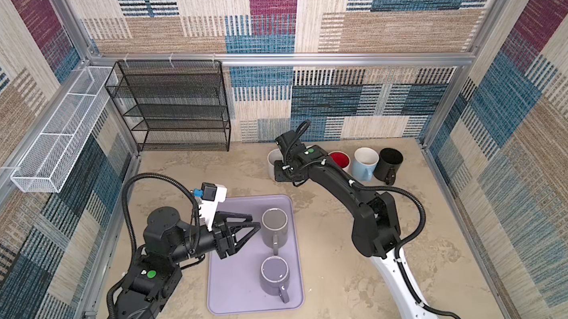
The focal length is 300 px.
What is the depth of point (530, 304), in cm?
79.3
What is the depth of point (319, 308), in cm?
83.0
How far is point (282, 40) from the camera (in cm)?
93.8
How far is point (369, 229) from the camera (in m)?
0.637
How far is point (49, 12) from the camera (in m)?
0.805
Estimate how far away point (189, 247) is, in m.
0.598
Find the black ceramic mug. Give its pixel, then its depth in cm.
(390, 159), 104.5 cm
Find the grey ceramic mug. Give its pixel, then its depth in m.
(274, 220), 0.881 m
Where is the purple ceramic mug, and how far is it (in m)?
(274, 281), 0.795 m
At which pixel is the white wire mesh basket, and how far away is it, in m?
(46, 168), 0.711 m
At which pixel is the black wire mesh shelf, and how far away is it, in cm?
(167, 105), 112.1 cm
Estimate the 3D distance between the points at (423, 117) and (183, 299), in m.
1.079
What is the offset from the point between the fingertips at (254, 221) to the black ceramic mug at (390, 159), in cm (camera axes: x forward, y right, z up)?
37.1, 44.6, 15.6
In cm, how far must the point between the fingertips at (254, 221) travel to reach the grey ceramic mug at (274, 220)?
21.4
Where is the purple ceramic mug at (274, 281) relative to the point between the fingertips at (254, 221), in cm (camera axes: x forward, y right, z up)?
12.0, 4.5, -17.5
